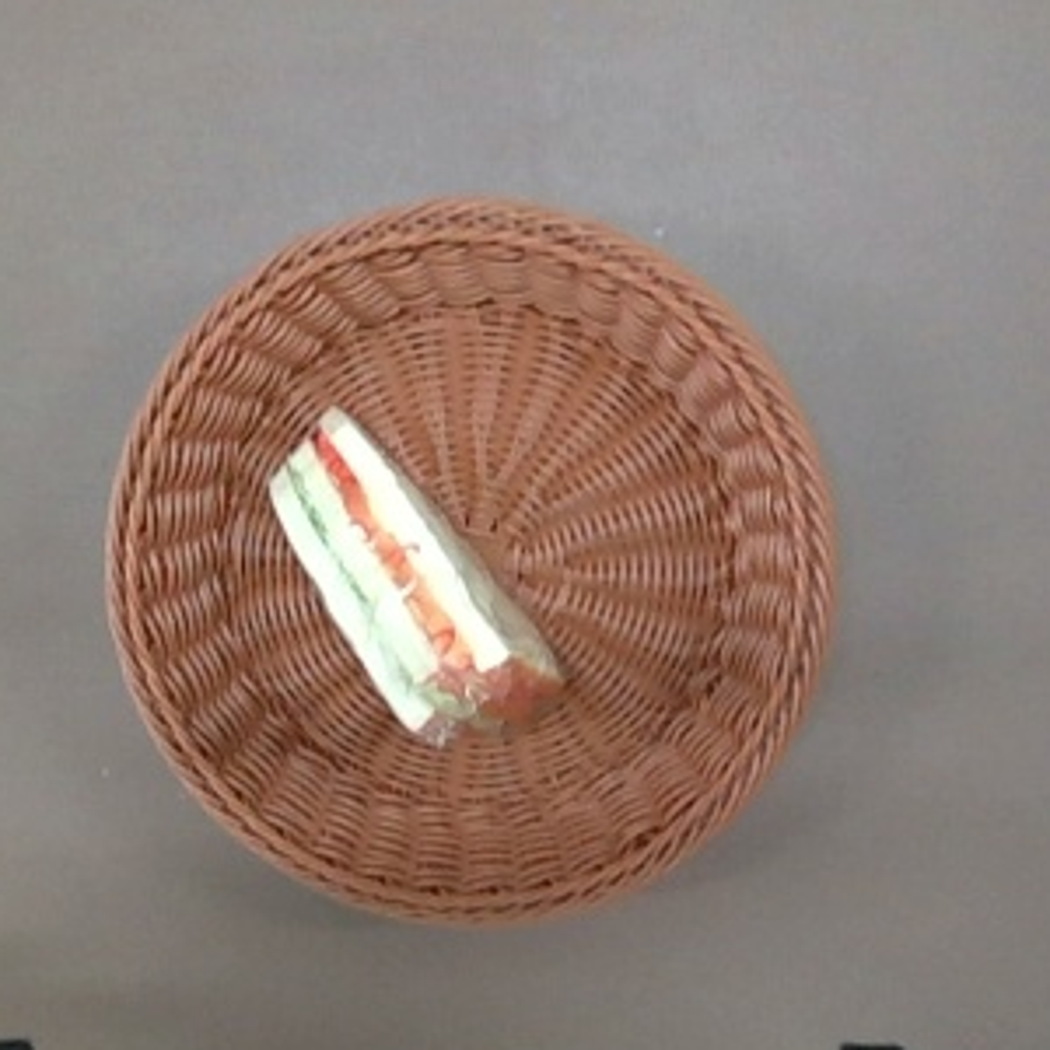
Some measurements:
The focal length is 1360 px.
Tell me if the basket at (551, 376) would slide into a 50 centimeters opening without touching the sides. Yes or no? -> Yes
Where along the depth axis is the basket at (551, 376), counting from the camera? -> 56.9 centimeters
